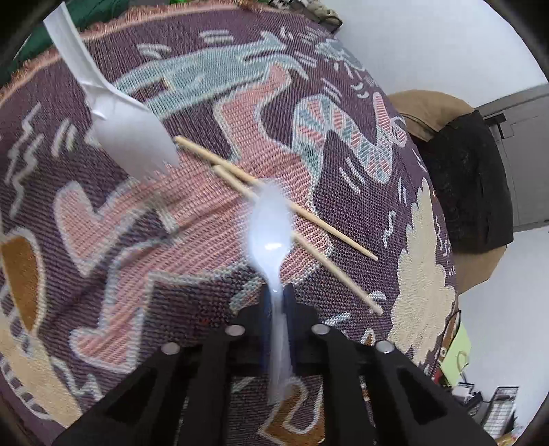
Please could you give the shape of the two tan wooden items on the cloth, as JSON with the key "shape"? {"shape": "long, thin and straight"}
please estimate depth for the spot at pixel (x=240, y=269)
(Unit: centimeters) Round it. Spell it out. Thirteen centimetres
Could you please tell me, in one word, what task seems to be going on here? Grasping
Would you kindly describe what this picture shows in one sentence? A dark gripper reaches over a purple patterned cloth where white spoons and two thin wooden sticks can be seen, with a tan and black item near the right edge.
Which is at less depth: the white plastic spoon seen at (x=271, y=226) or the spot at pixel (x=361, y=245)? The white plastic spoon seen at (x=271, y=226)
